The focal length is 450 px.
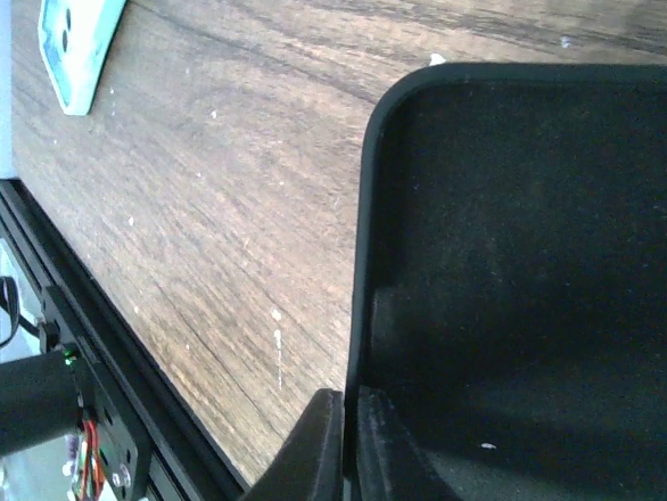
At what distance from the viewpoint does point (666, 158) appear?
8.1 cm

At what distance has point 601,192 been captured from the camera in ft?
0.287

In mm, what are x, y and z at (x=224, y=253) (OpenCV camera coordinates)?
(-49, 1, 202)

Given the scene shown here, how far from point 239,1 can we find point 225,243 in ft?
0.325

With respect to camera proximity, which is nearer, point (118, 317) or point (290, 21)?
point (290, 21)

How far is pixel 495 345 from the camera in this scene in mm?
104

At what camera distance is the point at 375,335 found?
0.367ft

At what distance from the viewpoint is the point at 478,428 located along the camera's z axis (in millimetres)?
111

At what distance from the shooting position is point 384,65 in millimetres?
133

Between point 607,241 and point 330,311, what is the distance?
93 mm

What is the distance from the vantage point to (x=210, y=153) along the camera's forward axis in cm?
20.2

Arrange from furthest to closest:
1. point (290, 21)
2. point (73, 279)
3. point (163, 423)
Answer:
point (73, 279), point (163, 423), point (290, 21)

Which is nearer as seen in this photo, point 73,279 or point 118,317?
point 118,317

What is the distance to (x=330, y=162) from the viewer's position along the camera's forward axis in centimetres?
15.2

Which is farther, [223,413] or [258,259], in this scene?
[223,413]

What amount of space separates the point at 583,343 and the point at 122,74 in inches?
10.59

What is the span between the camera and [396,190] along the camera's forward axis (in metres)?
0.102

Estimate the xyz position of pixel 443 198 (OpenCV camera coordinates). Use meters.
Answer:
(0.025, -0.012, 0.101)

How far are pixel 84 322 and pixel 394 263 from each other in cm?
31.9

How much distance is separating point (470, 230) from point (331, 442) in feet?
0.185

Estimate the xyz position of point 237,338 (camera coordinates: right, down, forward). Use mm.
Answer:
(-44, 40, 202)

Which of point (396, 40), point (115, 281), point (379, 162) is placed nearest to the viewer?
point (379, 162)
